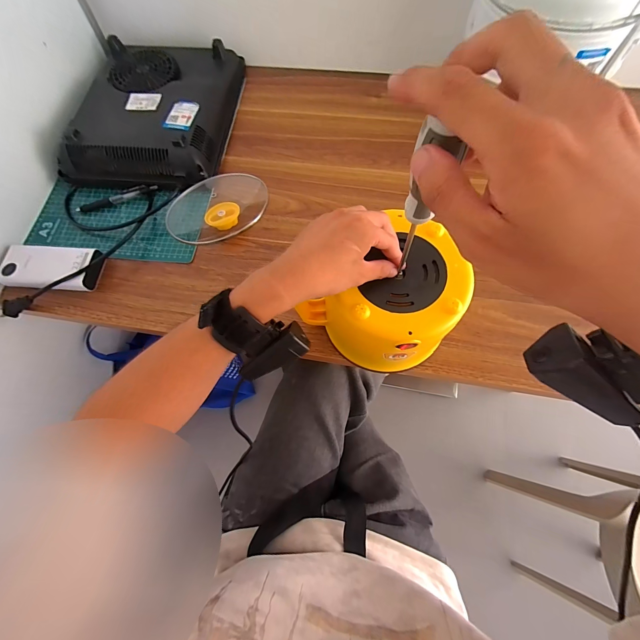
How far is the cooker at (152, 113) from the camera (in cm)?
56.8
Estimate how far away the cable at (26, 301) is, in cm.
48.8
